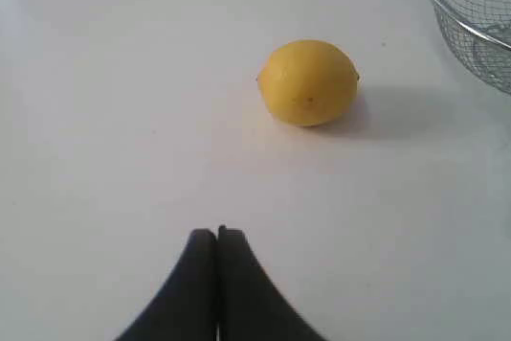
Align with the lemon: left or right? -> right
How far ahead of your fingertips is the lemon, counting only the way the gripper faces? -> 17 centimeters
